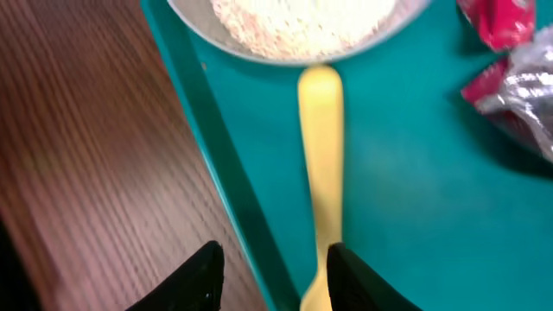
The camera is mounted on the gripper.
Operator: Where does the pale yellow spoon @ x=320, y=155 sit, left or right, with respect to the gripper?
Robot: right
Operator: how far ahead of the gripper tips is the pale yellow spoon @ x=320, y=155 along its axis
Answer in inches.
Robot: 2.2 inches
